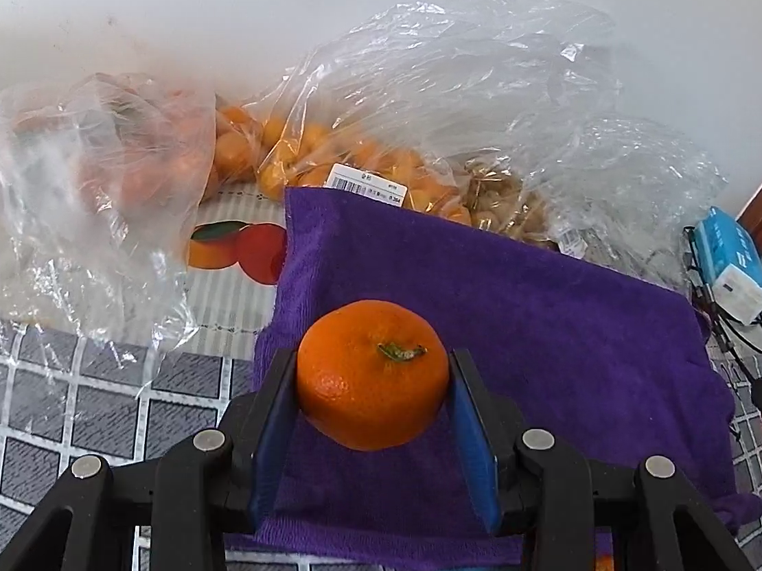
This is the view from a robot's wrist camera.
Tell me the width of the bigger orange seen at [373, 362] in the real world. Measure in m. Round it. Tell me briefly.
Edge to edge, the bigger orange seen at [373, 362] spans 0.04m.

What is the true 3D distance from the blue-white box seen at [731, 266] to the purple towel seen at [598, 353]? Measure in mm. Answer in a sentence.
The segment joining the blue-white box seen at [731, 266] and the purple towel seen at [598, 353] has a length of 255mm.

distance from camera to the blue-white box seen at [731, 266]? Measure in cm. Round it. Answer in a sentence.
Looking through the camera, the blue-white box seen at [731, 266] is about 35cm away.

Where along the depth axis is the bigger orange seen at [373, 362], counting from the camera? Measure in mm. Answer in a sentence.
The bigger orange seen at [373, 362] appears at a camera distance of 104mm.

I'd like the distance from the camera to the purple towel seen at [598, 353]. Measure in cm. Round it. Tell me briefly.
The purple towel seen at [598, 353] sits 28cm from the camera.

